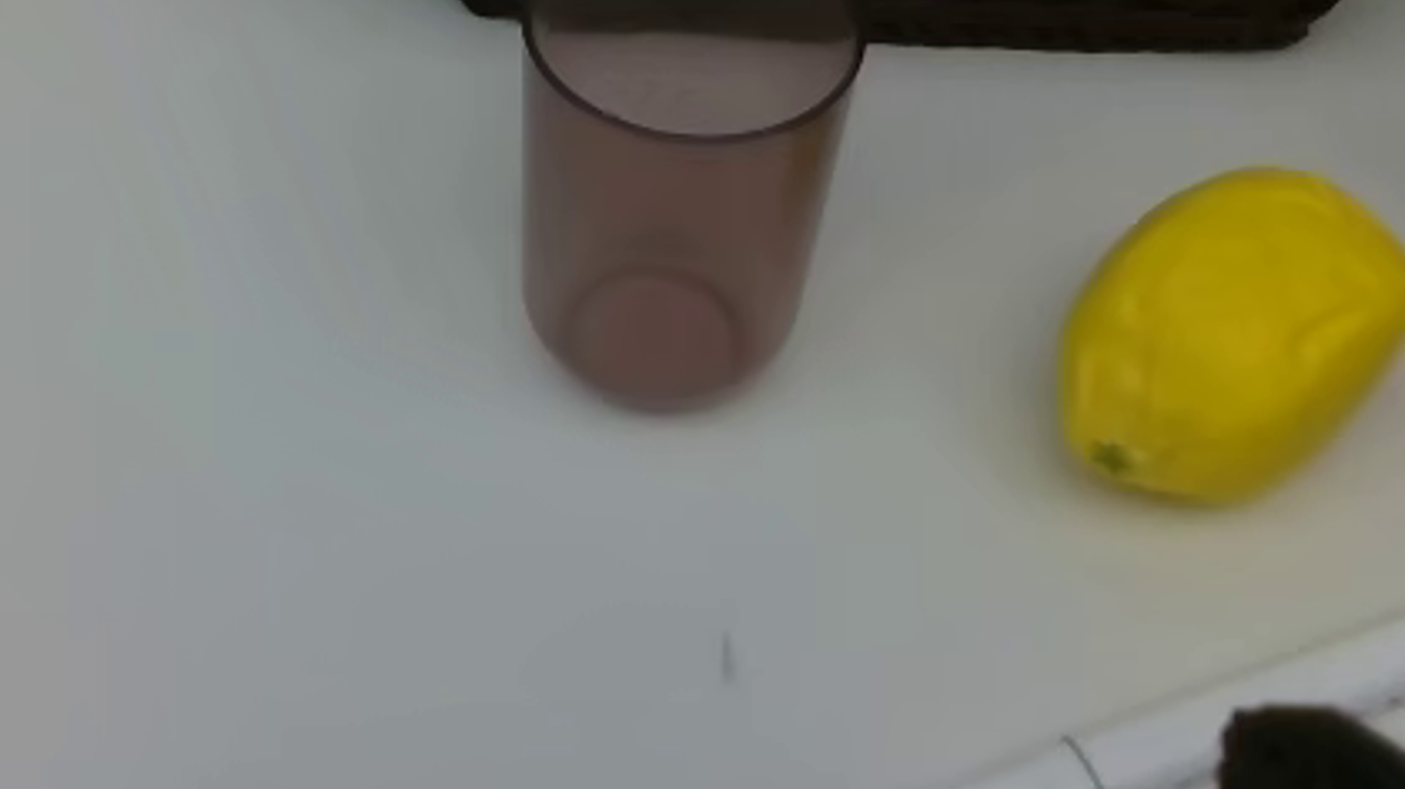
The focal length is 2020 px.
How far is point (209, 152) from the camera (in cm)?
50.6
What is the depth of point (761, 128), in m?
0.391
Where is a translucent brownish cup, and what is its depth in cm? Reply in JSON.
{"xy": [690, 45], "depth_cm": 39.8}
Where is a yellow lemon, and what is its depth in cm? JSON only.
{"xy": [1249, 312], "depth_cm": 41.0}
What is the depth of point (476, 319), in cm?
47.3
